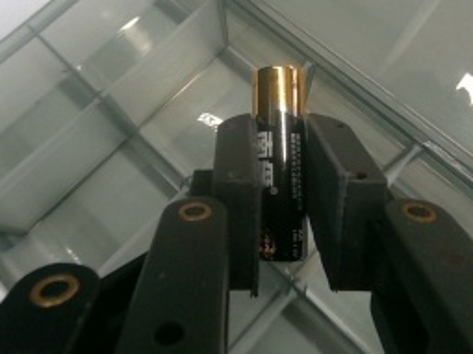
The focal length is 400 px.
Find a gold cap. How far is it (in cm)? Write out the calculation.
Position in the image: (279, 80)
Edges: (255, 94), (303, 90)
Apparent span = sqrt((303 - 255)^2 + (94 - 90)^2) = 48 px
Physical span: about 1.2 cm
Depth = focal length * physical span / apparent span = 400 * 1.2 / 48 = 10.0 cm
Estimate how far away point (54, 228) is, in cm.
17.3
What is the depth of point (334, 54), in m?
0.191
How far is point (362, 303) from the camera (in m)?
0.158
